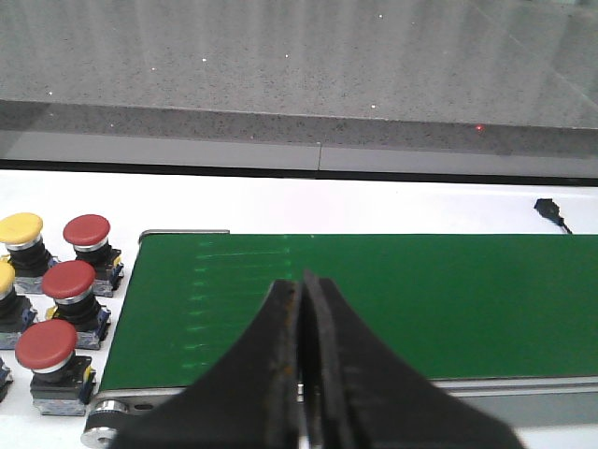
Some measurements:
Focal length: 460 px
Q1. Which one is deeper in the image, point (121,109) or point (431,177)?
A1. point (431,177)

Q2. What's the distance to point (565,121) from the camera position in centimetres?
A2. 59.1

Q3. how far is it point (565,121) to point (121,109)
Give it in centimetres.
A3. 55.2

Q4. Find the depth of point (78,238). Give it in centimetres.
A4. 39.3

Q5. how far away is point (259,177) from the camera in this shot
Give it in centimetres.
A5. 61.4

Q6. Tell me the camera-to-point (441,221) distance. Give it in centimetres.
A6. 56.6

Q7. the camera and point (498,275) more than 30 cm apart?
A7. Yes

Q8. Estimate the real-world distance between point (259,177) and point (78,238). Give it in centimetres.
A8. 26.6

